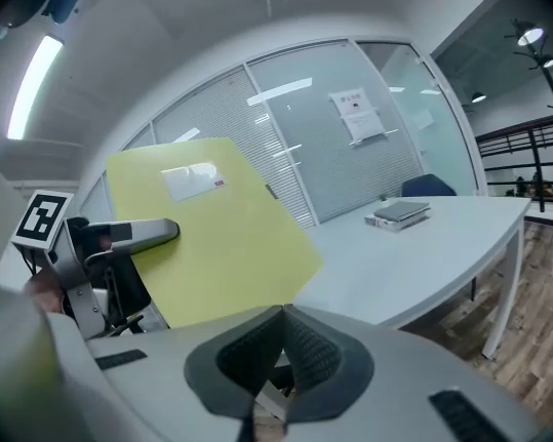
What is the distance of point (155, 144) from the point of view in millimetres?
1254

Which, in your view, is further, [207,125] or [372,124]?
[207,125]

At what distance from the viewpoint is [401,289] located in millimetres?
226

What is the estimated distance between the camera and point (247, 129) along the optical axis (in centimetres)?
117.6

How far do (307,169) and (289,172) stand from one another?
0.136 metres

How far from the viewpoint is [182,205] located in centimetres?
20.0

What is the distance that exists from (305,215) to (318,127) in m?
0.716

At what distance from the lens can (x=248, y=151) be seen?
3.904ft

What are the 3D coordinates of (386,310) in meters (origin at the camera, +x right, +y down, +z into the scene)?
(0.186, 0.150, 0.204)

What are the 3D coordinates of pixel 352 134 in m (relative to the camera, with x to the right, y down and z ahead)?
(0.597, -0.696, 1.082)

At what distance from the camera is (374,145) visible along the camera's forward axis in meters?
1.071

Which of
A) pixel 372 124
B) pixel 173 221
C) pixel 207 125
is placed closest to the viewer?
pixel 173 221

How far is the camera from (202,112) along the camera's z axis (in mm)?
1201

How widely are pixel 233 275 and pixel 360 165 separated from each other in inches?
49.88

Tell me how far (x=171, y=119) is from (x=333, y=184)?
1.647 metres

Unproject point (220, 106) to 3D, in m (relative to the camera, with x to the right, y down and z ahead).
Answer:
(-0.505, -1.025, 1.182)

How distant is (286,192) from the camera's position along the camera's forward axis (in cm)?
118.6

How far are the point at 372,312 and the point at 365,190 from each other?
1.123 m

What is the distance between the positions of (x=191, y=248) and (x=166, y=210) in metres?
0.063

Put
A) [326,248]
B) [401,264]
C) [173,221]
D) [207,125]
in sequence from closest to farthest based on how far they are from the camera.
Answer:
[173,221] → [401,264] → [326,248] → [207,125]

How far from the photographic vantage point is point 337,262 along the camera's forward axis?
462 millimetres

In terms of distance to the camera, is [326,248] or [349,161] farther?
[349,161]

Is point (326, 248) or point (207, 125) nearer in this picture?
point (326, 248)
